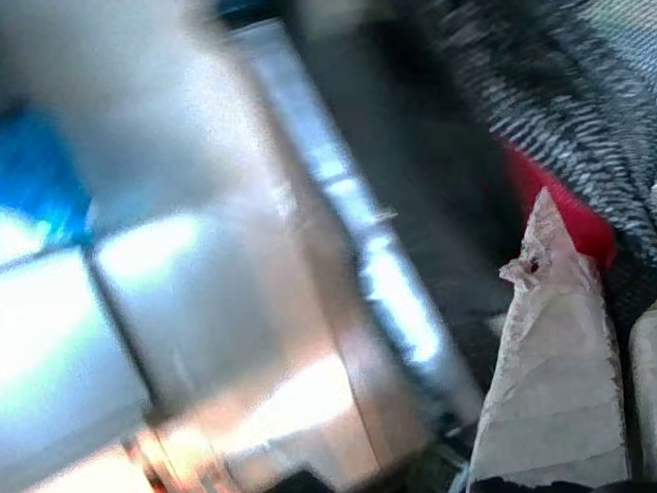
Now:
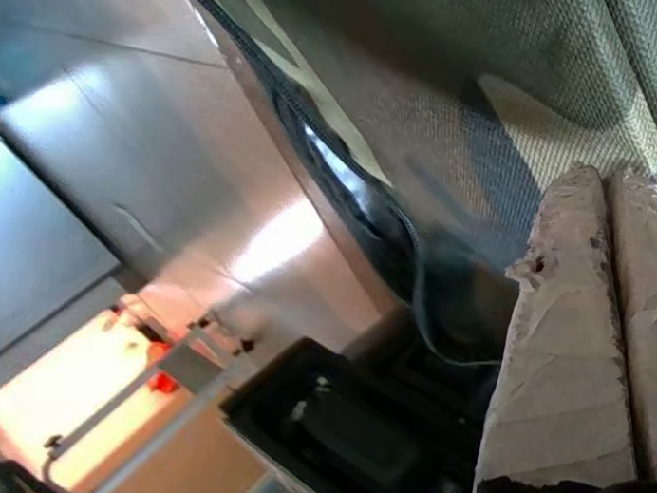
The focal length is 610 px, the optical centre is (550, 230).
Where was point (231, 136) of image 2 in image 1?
[285, 288]
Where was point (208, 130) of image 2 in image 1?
[268, 281]
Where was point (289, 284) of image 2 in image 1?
[301, 435]
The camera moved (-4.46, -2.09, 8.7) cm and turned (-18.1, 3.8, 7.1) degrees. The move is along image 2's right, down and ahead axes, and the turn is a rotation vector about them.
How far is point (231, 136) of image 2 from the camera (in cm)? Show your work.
Same point in image 1: (285, 288)
Lens distortion: small
With the camera's turn undone = (285, 288) rotated by (18.1, -3.8, -7.1) degrees = (229, 129)
Shift in y = 129 - 136 = -7 px, too small to triangulate
Depth ≈ 77.6 cm
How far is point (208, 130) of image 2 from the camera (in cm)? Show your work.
Same point in image 1: (268, 281)
Lens distortion: small
With the camera's turn undone = (268, 281) rotated by (18.1, -3.8, -7.1) degrees = (209, 124)
Shift in y = 124 - 130 = -6 px, too small to triangulate
Depth ≈ 81.1 cm
